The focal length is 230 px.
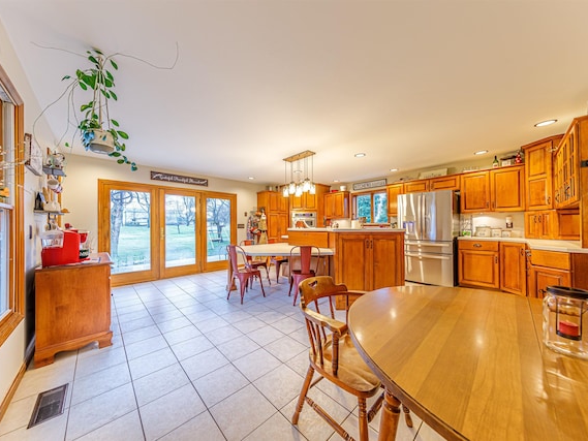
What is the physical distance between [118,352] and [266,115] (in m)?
2.78

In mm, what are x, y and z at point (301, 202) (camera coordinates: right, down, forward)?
(191, -496, 6454)

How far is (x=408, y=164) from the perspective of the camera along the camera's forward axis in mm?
4629

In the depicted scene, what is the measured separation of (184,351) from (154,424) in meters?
0.81

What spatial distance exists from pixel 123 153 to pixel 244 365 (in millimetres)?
4011

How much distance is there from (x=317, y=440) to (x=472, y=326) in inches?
41.0

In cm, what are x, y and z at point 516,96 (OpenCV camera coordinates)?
(209, -117, 218)

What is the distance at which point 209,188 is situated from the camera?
549 cm

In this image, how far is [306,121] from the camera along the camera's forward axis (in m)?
2.63

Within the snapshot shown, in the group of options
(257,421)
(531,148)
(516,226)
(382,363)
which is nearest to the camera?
(382,363)

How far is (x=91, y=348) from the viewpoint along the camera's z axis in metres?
2.17

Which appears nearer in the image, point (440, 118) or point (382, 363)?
point (382, 363)

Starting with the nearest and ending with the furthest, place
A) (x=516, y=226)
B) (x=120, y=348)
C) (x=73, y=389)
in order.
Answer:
(x=73, y=389) < (x=120, y=348) < (x=516, y=226)

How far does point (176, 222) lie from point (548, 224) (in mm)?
6547

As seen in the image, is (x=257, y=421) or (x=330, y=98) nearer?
(x=257, y=421)

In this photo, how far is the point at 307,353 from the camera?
2102 millimetres

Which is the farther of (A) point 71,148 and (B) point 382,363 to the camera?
(A) point 71,148

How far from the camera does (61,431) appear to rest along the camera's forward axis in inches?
51.8

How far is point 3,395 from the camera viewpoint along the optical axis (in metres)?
1.43

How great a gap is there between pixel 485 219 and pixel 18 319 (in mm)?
6292

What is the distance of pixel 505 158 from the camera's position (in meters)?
3.86

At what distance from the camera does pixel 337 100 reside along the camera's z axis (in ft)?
7.26

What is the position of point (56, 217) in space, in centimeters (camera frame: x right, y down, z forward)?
(-300, -4, 281)
